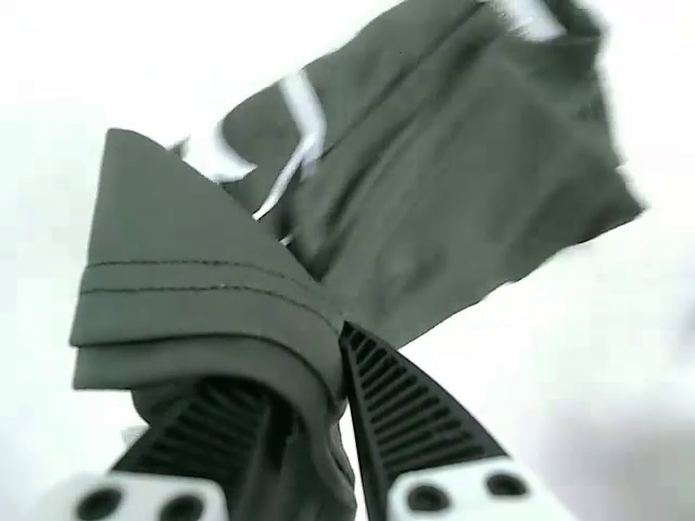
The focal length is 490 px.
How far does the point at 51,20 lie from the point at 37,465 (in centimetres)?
21.4

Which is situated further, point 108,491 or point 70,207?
point 70,207

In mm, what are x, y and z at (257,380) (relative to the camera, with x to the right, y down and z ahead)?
(-18, 25, 100)

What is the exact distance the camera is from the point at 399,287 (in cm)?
21.5

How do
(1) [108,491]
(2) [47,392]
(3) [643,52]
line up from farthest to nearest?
(2) [47,392] → (3) [643,52] → (1) [108,491]

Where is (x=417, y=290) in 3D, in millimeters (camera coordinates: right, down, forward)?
(31, 13, 216)

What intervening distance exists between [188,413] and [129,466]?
0.047ft

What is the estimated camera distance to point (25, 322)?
0.772 ft

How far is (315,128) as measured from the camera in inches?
8.02

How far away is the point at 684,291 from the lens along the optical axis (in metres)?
0.225

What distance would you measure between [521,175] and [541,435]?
0.130 metres

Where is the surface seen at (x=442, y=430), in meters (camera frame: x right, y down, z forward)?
(0.017, 0.030, 0.087)

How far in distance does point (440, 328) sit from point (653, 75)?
0.139 m

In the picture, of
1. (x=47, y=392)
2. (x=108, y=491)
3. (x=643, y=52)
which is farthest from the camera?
(x=47, y=392)

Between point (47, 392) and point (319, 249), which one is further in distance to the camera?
point (47, 392)

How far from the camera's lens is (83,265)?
0.228m

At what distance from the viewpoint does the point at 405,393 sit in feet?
0.318

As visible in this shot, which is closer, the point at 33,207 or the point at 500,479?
the point at 500,479

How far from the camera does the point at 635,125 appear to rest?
0.681 ft

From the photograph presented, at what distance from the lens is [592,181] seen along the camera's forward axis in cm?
20.4

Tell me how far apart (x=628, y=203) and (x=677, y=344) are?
7.6 cm

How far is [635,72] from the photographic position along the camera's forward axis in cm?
20.2

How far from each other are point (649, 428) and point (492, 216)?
13.6 centimetres
